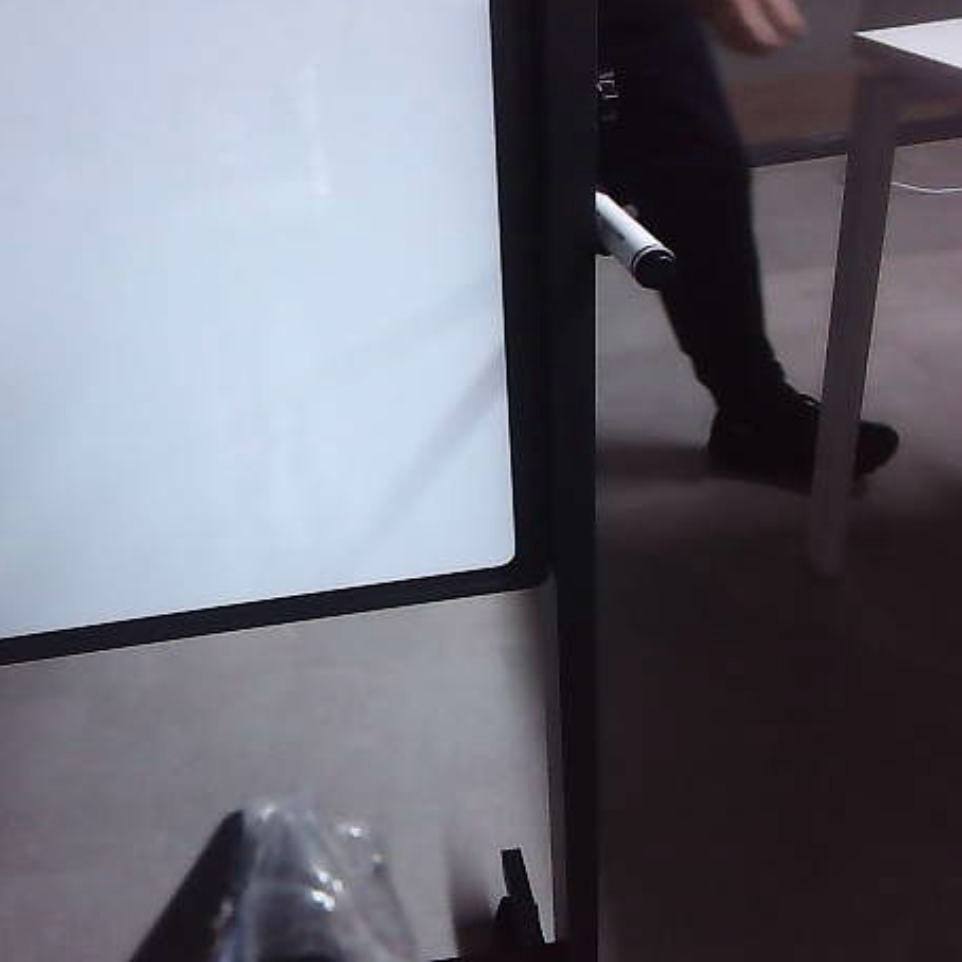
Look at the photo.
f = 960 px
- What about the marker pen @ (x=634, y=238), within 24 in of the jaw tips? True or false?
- True.
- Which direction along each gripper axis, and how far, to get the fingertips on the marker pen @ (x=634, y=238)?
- Right: 4.4 in, down: 1.7 in and forward: 11.7 in.
